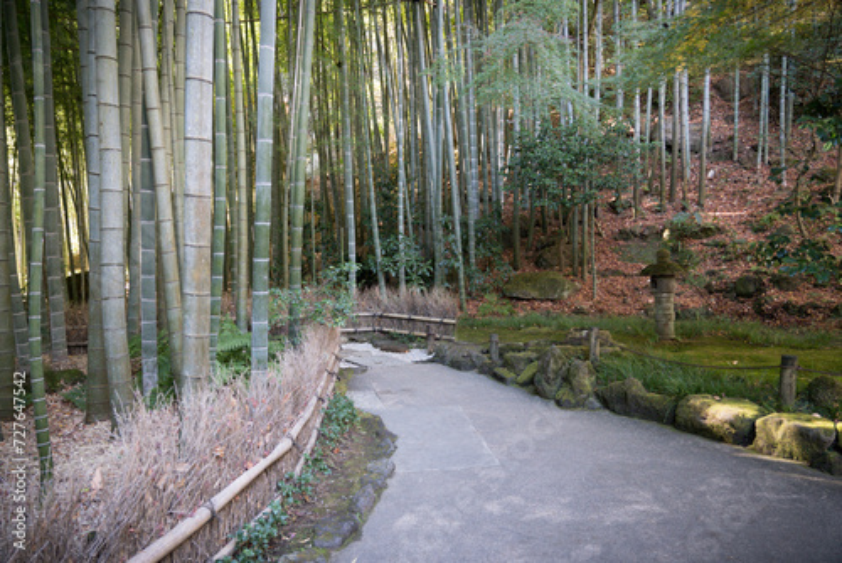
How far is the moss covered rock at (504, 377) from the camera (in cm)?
486.3
